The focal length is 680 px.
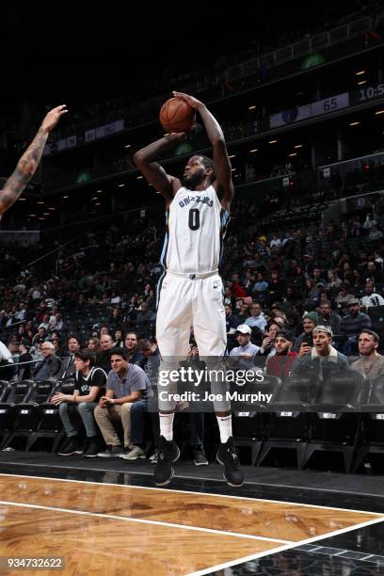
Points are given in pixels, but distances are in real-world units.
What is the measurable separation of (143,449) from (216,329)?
10.6 ft

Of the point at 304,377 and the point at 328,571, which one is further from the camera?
the point at 304,377

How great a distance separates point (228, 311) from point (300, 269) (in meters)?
4.40

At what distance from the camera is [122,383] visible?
7695 millimetres

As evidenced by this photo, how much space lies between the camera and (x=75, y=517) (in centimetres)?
427

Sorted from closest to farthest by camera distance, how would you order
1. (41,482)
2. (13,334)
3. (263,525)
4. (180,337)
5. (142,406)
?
(263,525) → (180,337) → (41,482) → (142,406) → (13,334)

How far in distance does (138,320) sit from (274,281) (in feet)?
8.92

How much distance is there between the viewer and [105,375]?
8.16 meters

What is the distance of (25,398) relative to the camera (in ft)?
29.5

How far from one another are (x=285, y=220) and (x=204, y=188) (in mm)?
17466

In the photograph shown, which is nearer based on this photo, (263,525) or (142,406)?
(263,525)

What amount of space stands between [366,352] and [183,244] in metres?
2.52

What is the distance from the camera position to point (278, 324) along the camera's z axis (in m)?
8.70

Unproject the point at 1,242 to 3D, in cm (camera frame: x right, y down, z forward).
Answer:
(-967, -232, 3466)

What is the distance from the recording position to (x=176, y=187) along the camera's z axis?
16.2ft

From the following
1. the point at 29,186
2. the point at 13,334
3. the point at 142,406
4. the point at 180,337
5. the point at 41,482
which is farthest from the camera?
the point at 29,186

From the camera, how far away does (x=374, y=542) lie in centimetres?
356

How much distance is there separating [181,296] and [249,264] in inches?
482

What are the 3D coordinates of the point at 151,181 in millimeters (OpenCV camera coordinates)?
(-293, -765, 4887)

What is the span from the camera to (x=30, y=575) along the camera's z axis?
295 cm

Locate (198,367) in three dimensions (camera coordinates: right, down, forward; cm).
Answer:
(6, 75, 642)

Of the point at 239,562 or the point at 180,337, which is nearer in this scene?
the point at 239,562

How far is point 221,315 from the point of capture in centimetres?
470
